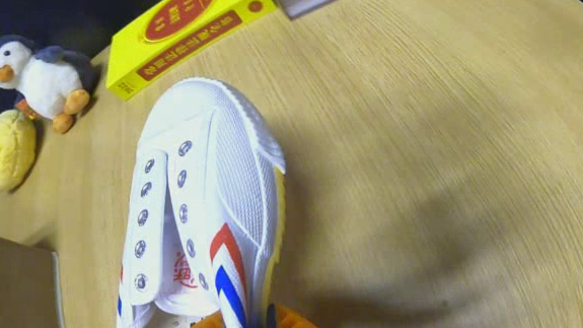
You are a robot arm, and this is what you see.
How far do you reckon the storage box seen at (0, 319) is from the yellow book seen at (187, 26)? Approx. 46.9cm
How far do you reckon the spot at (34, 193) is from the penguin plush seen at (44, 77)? Approx. 22.6cm
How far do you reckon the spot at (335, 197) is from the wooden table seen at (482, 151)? Approx. 12.1cm
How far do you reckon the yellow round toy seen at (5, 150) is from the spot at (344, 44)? Approx. 58.2cm
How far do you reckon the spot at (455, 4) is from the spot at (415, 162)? Approx. 21.2cm
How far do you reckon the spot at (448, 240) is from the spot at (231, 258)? Approx. 15.6cm
